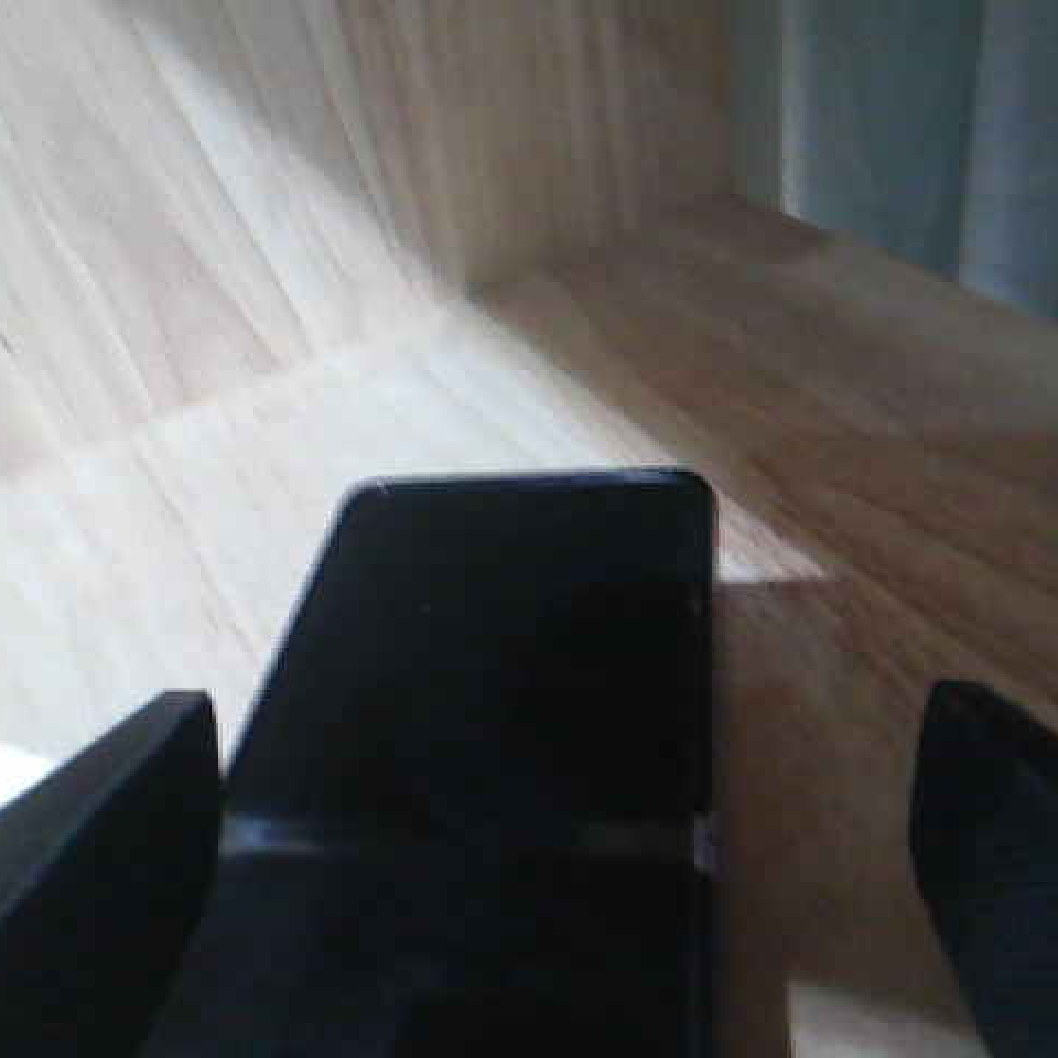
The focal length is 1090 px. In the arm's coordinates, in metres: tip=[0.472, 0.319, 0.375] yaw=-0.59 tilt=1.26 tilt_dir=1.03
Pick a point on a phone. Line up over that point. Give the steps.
Phone: at (466, 869)
Where the gripper would land: (609, 927)
Offset right in the image ≈ -0.019 m
Offset up in the image ≈ 0.011 m
Image right, in the arm's axes = (cos(yaw), sin(yaw)) = (cos(-0.59), sin(-0.59)) = (0.831, -0.556)
Image up, in the arm's axes = (-sin(yaw), cos(yaw)) = (0.556, 0.831)
Move = offset right × image right + offset up × image up = -0.019 × (0.831, -0.556) + 0.011 × (0.556, 0.831) = (-0.010, 0.020) m
Target = tip + move = (0.472, 0.319) + (-0.010, 0.020) = (0.462, 0.339) m
Distance to move = √((-0.010)² + 0.020²) = 0.022 m
Lined up before moving (within 0.02 m)? 0.022 ≥ 0.02, so no
